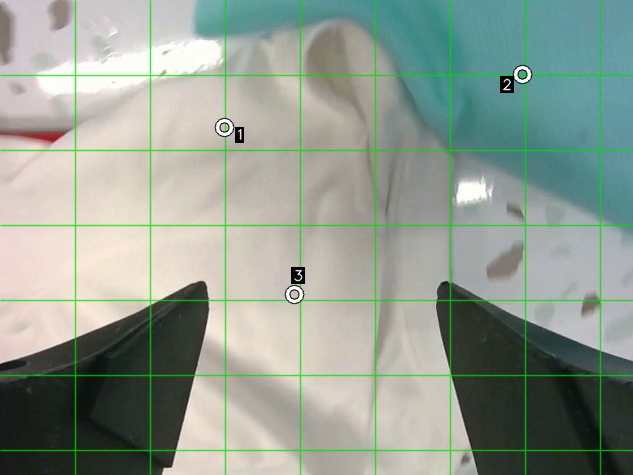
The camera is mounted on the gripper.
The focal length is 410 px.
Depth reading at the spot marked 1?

It's roughly 186mm from the lens.

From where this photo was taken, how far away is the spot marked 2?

Close to 132mm.

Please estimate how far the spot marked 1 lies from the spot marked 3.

Close to 94mm.

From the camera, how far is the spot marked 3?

Estimated at 221mm.

